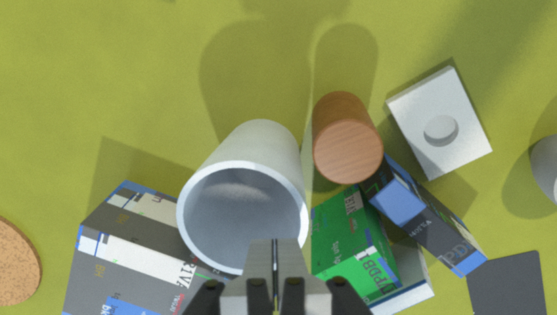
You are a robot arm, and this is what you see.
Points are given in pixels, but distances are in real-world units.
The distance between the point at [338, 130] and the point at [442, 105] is 88 millimeters.
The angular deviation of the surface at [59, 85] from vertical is 90°.
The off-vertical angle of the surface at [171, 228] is 0°.
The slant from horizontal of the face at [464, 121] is 0°.
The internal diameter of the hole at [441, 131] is 22 millimeters.
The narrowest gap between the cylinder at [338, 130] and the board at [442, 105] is 13 millimeters.
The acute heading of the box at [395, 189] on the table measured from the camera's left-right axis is 40°.
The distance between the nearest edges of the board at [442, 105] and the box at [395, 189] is 6 millimeters.
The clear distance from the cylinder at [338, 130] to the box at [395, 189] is 19 millimeters.
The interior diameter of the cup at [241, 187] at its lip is 59 millimeters.
